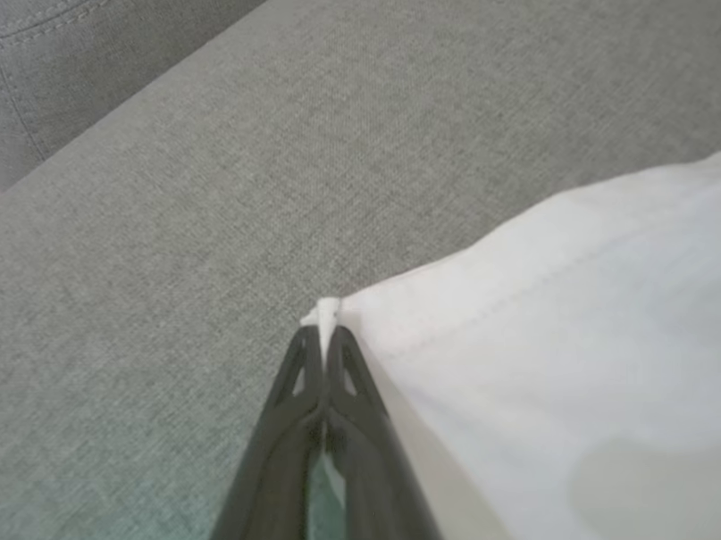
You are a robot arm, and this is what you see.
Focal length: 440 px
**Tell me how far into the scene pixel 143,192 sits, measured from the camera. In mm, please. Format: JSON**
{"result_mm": 136}

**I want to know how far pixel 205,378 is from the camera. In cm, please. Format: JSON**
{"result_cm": 10.6}

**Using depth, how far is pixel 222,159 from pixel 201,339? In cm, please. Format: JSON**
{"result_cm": 6.1}

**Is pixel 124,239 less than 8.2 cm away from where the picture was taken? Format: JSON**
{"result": false}

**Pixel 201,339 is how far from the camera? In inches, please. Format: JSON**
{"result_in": 4.4}

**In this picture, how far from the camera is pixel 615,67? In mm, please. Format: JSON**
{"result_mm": 146}

